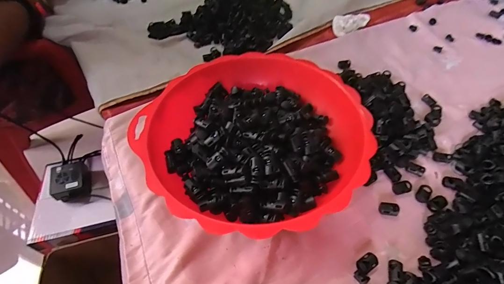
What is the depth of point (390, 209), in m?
0.314
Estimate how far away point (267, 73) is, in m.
0.305
